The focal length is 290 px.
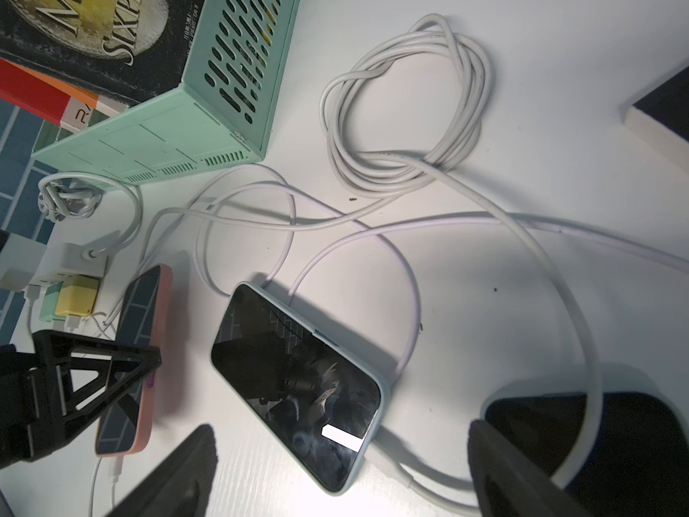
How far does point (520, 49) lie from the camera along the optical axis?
0.671 ft

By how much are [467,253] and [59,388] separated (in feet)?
0.831

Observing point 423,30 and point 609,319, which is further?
point 423,30

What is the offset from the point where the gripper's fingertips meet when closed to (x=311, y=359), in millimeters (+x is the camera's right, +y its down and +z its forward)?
(-19, 10, 97)

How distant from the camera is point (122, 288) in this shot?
344 mm

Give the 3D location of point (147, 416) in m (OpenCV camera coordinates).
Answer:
(-0.149, 0.112, 0.210)

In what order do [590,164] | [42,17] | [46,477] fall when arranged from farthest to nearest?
[46,477]
[42,17]
[590,164]

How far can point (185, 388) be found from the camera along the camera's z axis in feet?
0.823

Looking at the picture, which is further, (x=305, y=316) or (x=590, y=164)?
(x=305, y=316)

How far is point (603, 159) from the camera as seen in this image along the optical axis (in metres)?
0.164

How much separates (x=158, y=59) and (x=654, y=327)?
375mm

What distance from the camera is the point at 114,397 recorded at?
7.34 inches

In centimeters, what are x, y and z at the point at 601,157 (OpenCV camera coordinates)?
(14.0, -5.1, 16.5)

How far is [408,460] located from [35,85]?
17.86 inches

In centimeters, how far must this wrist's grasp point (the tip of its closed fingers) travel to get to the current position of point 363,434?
8.3

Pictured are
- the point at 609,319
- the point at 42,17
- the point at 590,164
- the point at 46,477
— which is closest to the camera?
the point at 609,319

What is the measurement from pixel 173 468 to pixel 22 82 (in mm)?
401

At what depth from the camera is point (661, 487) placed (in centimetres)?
11.4

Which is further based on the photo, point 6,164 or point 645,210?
point 6,164

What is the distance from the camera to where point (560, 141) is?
0.578 ft

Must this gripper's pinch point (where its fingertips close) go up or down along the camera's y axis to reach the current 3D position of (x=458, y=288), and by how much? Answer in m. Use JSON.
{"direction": "up", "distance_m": 0.036}

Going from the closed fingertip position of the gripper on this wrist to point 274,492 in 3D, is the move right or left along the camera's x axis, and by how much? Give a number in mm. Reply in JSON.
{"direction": "left", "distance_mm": 45}

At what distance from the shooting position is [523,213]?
0.173 m

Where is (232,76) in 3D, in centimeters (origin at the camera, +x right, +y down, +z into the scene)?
(-9.8, -14.8, 25.4)

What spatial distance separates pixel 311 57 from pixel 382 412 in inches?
12.33

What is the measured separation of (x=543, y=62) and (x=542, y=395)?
0.623 feet

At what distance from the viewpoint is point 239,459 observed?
20.7 centimetres
